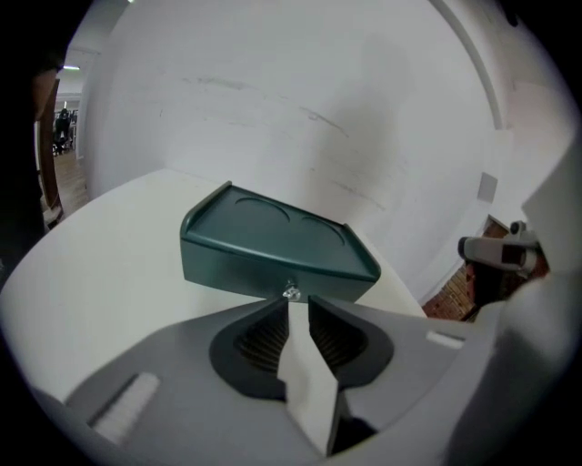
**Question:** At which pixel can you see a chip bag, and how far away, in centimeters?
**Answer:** I can't answer that: there isn't a chip bag in the photo.

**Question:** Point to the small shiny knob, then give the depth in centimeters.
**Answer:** [291, 292], 15 cm

